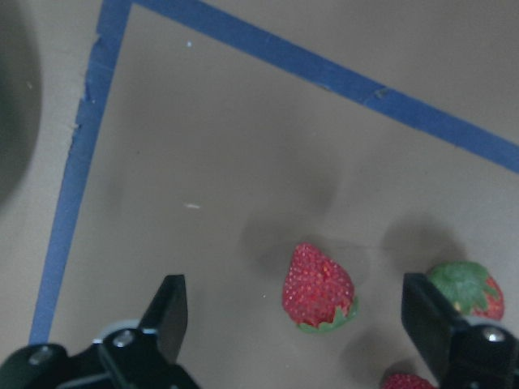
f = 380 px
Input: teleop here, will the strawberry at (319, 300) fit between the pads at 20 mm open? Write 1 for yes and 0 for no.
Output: 0
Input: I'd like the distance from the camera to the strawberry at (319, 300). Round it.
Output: Approx. 0.15 m.
